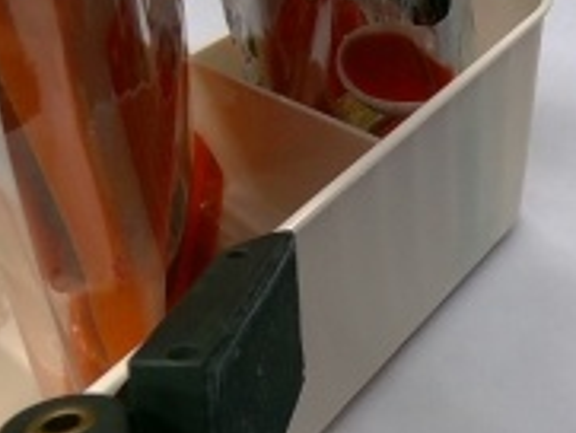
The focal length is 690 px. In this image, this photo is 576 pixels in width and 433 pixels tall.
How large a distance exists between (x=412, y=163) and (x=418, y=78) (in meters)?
0.03

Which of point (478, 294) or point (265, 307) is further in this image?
point (478, 294)

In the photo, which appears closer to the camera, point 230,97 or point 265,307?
point 265,307

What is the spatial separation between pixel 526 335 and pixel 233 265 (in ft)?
0.50

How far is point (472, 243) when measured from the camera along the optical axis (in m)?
0.22

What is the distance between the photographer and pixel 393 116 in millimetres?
200

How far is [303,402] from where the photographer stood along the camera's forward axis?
18.3cm

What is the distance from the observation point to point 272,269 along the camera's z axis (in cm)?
9.3

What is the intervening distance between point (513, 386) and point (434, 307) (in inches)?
1.42

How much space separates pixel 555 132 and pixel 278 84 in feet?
0.41

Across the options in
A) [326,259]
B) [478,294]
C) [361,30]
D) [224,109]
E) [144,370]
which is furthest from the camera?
[224,109]

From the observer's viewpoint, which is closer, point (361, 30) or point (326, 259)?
point (326, 259)

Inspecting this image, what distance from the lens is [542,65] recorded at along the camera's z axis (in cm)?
32.8

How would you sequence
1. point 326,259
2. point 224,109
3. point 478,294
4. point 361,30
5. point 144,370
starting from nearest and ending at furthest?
point 144,370
point 326,259
point 361,30
point 478,294
point 224,109

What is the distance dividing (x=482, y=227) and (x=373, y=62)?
65 mm

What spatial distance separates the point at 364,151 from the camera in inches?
8.22

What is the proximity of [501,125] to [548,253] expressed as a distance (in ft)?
0.22

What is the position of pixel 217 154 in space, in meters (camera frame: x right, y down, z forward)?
(-0.026, -0.024, 0.283)

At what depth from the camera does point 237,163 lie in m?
0.28

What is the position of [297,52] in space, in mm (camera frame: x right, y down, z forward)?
(4, -54, 235)

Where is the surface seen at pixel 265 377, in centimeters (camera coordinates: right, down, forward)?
(-0.2, 2.0, 8.7)

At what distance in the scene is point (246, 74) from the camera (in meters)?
0.28

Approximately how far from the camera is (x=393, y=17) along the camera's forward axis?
189 millimetres
